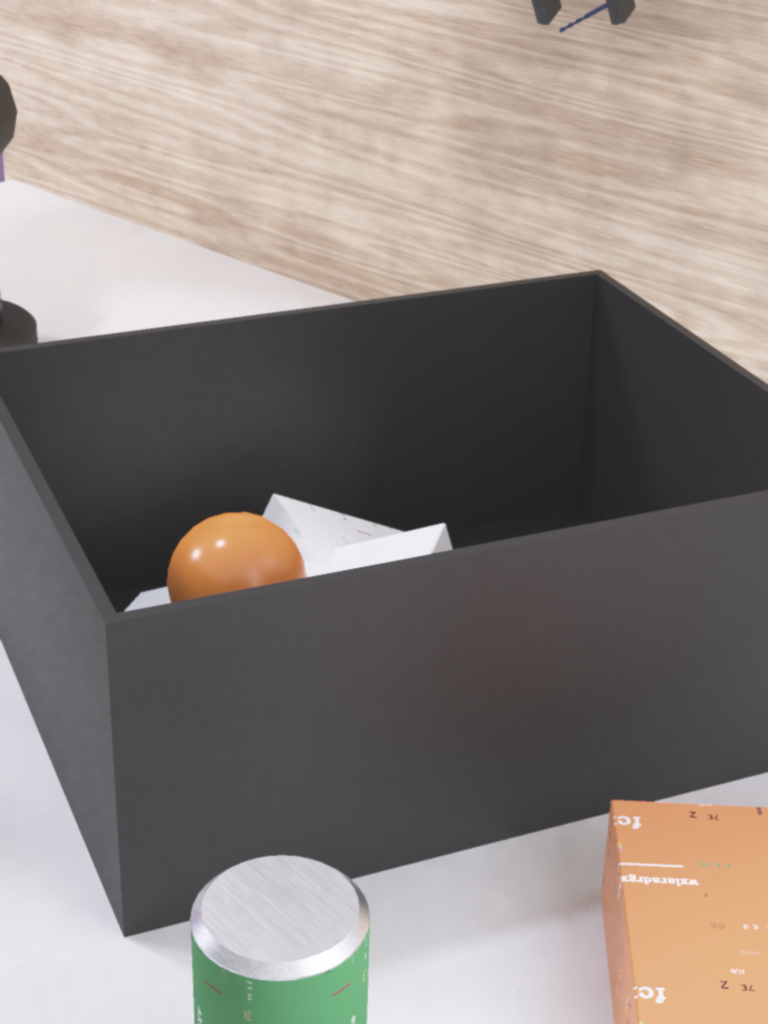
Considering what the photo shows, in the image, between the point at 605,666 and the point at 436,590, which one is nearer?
the point at 436,590

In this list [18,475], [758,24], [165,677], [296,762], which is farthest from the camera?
[758,24]

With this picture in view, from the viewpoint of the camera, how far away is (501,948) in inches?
31.40

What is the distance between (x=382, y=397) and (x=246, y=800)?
0.352 metres

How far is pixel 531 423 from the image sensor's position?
1.125 meters

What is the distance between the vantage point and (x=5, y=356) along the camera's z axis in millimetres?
962

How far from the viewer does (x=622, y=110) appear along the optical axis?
125.1 cm

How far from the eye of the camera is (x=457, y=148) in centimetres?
136.5

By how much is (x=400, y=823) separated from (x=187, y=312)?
28.81 inches

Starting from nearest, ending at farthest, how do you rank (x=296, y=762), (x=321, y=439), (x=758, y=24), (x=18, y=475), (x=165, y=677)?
1. (x=165, y=677)
2. (x=296, y=762)
3. (x=18, y=475)
4. (x=321, y=439)
5. (x=758, y=24)

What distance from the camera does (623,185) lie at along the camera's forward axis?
127.2cm

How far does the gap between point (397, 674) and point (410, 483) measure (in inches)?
13.06

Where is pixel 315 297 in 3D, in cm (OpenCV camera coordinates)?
(-5.9, -18.6, 150.7)

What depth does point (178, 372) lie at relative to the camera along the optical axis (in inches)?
39.70

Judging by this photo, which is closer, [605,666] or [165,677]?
[165,677]

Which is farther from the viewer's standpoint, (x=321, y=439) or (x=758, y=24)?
(x=758, y=24)

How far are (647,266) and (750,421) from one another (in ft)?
1.147

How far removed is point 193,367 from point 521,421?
23.0 cm

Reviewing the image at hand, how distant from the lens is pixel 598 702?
0.849 metres

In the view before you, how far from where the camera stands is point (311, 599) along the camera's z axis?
2.468ft

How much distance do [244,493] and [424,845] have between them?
297mm

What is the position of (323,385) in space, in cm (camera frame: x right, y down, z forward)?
(-3.7, -7.7, 105.1)

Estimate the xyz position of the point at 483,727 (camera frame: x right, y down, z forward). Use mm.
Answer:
(47, 103, 826)
